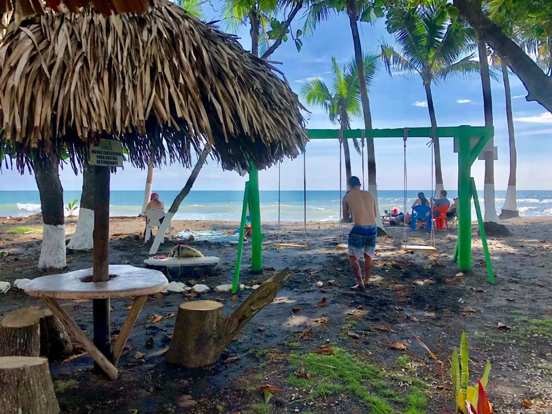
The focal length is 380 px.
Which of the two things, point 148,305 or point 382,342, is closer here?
point 382,342

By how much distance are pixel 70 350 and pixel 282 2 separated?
9654 millimetres

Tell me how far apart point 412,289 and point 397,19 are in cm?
796

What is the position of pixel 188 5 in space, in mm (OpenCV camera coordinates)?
(-3010, -6965, 13219)

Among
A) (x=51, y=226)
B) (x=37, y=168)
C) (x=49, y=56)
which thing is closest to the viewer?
(x=49, y=56)

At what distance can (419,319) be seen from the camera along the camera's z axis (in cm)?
465

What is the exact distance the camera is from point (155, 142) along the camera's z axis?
4.55 m

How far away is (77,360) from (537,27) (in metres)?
7.58

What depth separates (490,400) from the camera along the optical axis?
282 cm

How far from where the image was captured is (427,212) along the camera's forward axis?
45.4ft

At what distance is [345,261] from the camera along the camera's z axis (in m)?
8.16

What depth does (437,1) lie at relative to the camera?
34.6 ft

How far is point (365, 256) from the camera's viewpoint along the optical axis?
20.5 ft

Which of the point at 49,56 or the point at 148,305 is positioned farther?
the point at 148,305

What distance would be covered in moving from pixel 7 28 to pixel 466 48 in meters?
20.6

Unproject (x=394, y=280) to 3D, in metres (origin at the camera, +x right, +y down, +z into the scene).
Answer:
(2.05, 1.27, 6.62)

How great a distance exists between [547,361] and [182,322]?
3298 mm

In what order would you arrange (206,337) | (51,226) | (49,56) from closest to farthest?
(49,56) → (206,337) → (51,226)

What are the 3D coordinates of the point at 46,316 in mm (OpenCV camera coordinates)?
(-2085, 992, 3475)

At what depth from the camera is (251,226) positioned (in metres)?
7.04

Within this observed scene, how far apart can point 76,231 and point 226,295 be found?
196 inches

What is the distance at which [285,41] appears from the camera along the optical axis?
885cm
